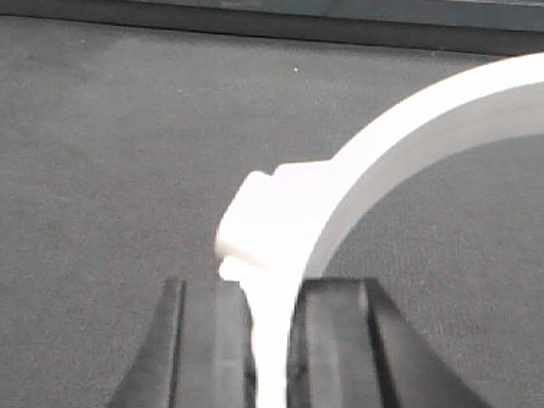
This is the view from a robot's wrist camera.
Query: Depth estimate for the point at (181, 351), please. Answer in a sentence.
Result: The point at (181, 351) sits about 3.8 inches away.
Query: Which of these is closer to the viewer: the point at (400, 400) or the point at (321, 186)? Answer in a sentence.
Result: It's the point at (400, 400).
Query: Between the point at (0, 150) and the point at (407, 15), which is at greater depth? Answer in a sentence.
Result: The point at (407, 15) is further away.
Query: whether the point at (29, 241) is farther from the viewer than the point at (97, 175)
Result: No.
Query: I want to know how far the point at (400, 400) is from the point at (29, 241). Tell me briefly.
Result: Around 22.5 inches.
